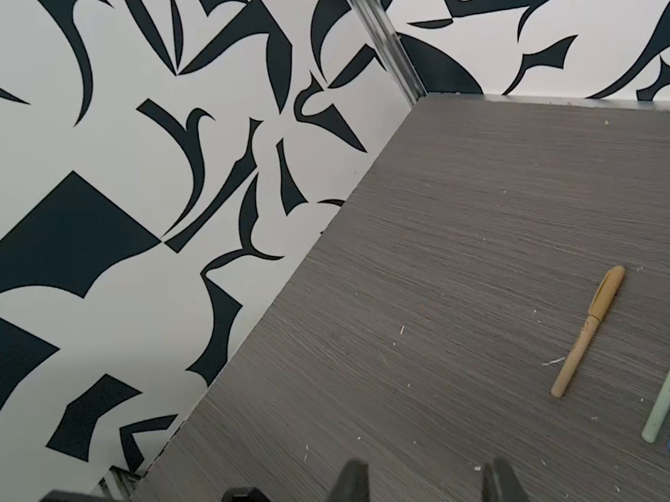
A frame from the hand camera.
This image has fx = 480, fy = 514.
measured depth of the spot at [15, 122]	59.5 centimeters
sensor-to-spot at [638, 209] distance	46.5 centimeters
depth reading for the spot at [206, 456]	65.5 centimeters
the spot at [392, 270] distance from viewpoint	64.0 centimeters
